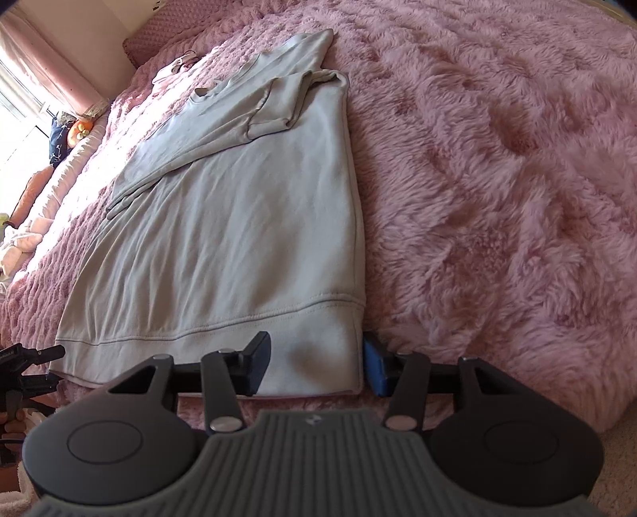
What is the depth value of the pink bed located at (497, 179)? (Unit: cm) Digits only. 14.6
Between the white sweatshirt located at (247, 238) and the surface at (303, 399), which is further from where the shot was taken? white sweatshirt located at (247, 238)
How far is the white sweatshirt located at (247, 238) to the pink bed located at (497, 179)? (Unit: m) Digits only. 0.180
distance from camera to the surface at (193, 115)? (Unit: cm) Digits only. 49.6
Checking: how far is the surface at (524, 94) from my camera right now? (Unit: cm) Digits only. 16.0
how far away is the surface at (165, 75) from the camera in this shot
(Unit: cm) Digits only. 116.1
